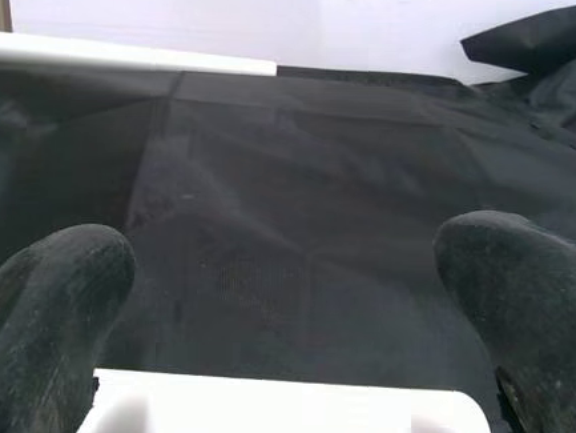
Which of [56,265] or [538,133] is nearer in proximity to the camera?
[56,265]

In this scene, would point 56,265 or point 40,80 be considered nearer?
point 56,265

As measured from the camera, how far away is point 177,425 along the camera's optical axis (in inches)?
5.65

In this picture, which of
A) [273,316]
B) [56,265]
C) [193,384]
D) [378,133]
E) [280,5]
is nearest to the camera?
[56,265]

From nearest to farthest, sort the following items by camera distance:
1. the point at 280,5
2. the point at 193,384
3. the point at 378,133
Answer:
the point at 193,384, the point at 378,133, the point at 280,5

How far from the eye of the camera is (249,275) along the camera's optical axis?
0.245 meters

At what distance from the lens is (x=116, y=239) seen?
0.297 ft

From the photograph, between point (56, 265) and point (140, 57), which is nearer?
point (56, 265)

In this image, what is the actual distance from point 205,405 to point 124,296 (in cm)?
6.4

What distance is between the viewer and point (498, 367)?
0.090 metres

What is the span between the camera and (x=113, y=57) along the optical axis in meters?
0.498

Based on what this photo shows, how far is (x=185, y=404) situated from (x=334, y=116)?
33.8 centimetres

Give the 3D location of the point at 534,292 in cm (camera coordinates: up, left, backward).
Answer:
(-1.0, -3.4, -8.0)

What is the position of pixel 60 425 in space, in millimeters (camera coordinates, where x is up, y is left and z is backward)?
(-28, 30, -70)

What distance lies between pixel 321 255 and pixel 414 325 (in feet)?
0.198

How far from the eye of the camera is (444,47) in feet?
2.368

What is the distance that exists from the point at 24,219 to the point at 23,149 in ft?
0.337

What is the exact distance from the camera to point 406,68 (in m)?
0.727

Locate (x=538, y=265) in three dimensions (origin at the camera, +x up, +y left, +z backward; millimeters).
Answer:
(-7, -35, -80)

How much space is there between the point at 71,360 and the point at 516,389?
2.51 inches

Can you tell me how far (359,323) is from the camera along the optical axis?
22.3 cm

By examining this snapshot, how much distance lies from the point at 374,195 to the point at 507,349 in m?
0.258

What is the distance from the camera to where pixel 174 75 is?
1.676 ft
